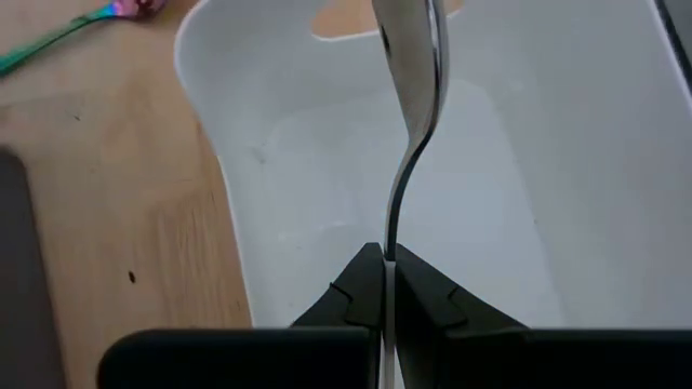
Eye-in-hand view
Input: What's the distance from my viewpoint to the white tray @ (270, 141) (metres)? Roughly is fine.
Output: approximately 0.17 metres
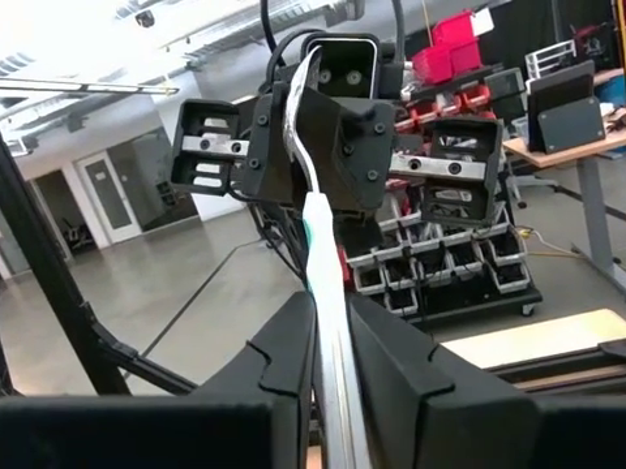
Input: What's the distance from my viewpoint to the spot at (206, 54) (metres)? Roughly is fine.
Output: approximately 5.15 metres
